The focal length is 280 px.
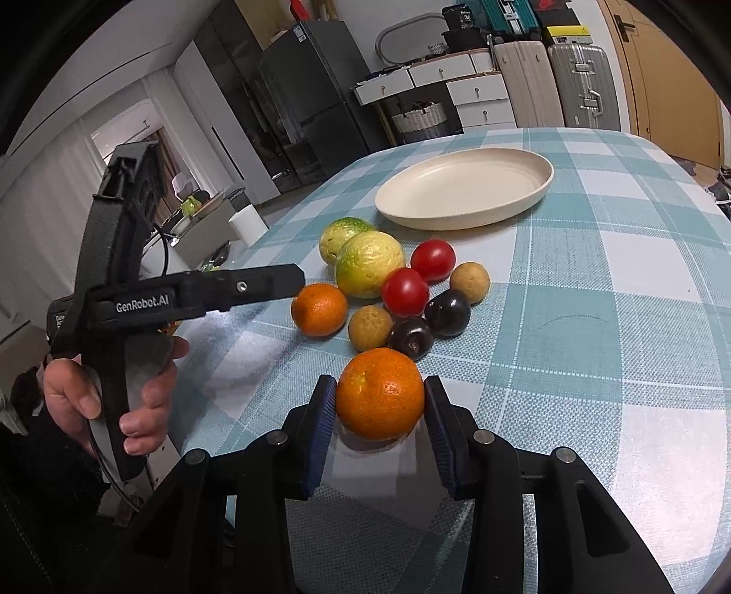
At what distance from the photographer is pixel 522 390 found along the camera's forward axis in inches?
4.40

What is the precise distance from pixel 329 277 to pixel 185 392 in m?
0.18

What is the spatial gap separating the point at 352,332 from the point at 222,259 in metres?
0.78

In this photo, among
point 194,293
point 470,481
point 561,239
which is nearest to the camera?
point 470,481

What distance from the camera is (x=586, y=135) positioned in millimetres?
295

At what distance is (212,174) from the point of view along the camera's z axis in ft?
8.82

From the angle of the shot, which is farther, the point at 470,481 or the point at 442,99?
the point at 442,99

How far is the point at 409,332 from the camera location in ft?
0.47

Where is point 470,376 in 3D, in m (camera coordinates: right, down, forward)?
(0.044, 0.029, 0.128)

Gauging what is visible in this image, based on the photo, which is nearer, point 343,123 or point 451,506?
point 451,506

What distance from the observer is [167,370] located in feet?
0.48

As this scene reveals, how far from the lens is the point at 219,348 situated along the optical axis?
0.23 meters

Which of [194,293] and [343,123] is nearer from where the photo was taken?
[194,293]

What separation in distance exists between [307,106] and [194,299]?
8.354 feet

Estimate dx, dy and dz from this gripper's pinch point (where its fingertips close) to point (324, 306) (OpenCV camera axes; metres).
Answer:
(-0.035, -0.042, 0.044)

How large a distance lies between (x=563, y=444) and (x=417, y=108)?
2.21 meters

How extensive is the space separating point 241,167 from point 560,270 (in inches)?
143.62

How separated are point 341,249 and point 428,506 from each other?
161 millimetres

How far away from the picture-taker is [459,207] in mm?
238

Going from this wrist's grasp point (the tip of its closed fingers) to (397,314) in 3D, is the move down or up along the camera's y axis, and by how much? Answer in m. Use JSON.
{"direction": "up", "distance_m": 0.038}

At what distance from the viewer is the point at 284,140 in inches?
92.25

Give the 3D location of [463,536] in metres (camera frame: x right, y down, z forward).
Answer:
(0.032, 0.084, 0.079)

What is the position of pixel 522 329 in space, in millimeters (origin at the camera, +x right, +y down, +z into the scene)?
(75, 7, 132)

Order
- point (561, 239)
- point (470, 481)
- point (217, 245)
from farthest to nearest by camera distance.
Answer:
point (217, 245) > point (561, 239) > point (470, 481)

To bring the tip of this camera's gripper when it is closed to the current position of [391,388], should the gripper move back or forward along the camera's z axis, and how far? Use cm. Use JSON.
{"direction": "back", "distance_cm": 2.6}

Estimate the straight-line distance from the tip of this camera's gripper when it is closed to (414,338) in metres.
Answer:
0.03

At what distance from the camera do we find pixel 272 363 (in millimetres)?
188
